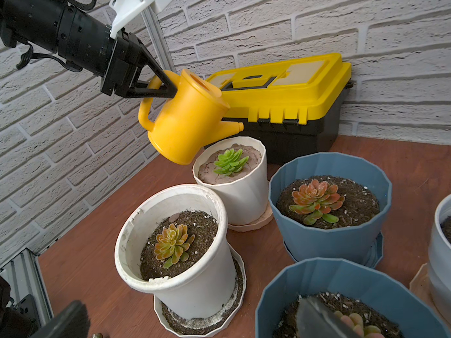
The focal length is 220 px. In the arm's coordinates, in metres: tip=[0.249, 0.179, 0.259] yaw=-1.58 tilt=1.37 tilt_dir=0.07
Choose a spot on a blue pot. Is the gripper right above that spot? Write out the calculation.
Blue pot: pixel (336, 275)
Spot straight below the gripper: below the image
Error right in the image ~ 0.096 m
Error up in the image ~ 0.082 m
Image right, in the arm's axes = (cos(yaw), sin(yaw)) = (cos(-1.58), sin(-1.58)) = (-0.009, -1.000)
Image up, in the arm's axes = (-sin(yaw), cos(yaw)) = (1.000, -0.009)
Move = error right * image right + error up * image up = 0.096 * (-0.009, -1.000) + 0.082 * (1.000, -0.009) = (0.081, -0.097) m
New position = tip + move = (0.249, 0.179) + (0.081, -0.097) = (0.330, 0.082) m
Length of the move = sqrt(0.081**2 + (-0.097)**2) = 0.126 m
Lined up (within 0.02 m)? 0.126 >= 0.02, so no
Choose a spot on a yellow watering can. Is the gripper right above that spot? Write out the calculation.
Yellow watering can: pixel (189, 127)
Spot straight below the gripper: below the image
Error right in the image ~ -0.029 m
Error up in the image ~ 0.291 m
Image right, in the arm's axes = (cos(yaw), sin(yaw)) = (cos(-1.58), sin(-1.58)) = (-0.009, -1.000)
Image up, in the arm's axes = (-sin(yaw), cos(yaw)) = (1.000, -0.009)
Move = error right * image right + error up * image up = -0.029 * (-0.009, -1.000) + 0.291 * (1.000, -0.009) = (0.291, 0.026) m
New position = tip + move = (0.249, 0.179) + (0.291, 0.026) = (0.540, 0.205) m
Length of the move = sqrt(0.291**2 + 0.026**2) = 0.292 m
Lined up (within 0.02 m)? 0.292 >= 0.02, so no
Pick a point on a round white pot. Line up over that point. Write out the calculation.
Round white pot: pixel (243, 194)
Spot straight below the gripper: below the image
Error right in the image ~ 0.023 m
Error up in the image ~ 0.242 m
Image right, in the arm's axes = (cos(yaw), sin(yaw)) = (cos(-1.58), sin(-1.58)) = (-0.009, -1.000)
Image up, in the arm's axes = (-sin(yaw), cos(yaw)) = (1.000, -0.009)
Move = error right * image right + error up * image up = 0.023 * (-0.009, -1.000) + 0.242 * (1.000, -0.009) = (0.242, -0.025) m
New position = tip + move = (0.249, 0.179) + (0.242, -0.025) = (0.491, 0.154) m
Length of the move = sqrt(0.242**2 + (-0.025)**2) = 0.243 m
Lined up before moving (within 0.02 m)? 0.243 >= 0.02, so no
